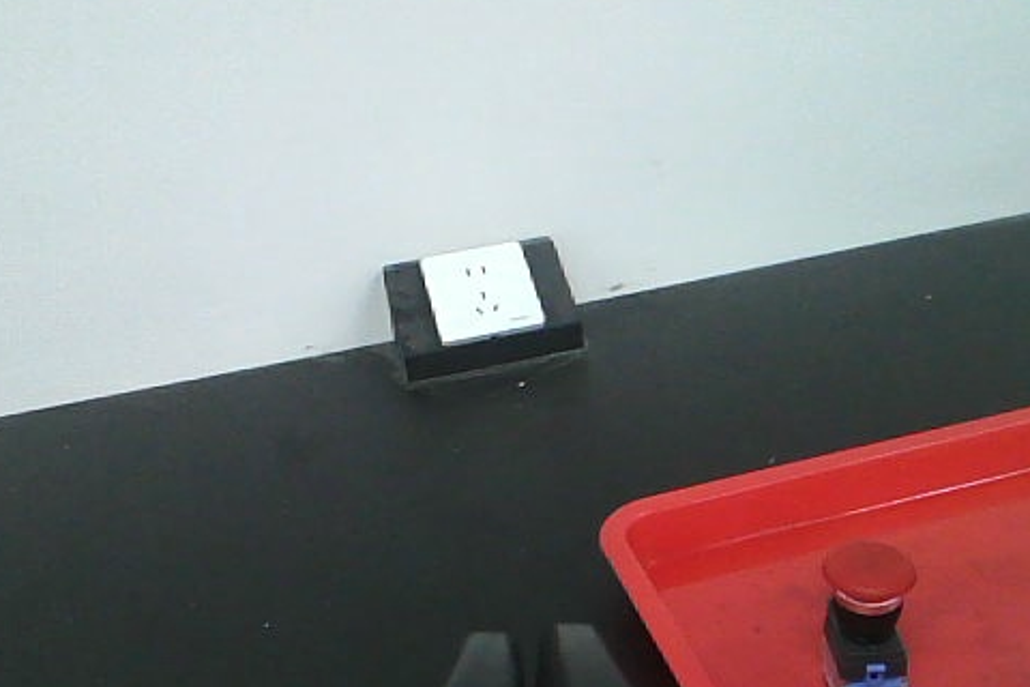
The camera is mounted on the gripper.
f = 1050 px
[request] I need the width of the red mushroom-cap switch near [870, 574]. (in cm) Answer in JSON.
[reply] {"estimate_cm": 3.7}
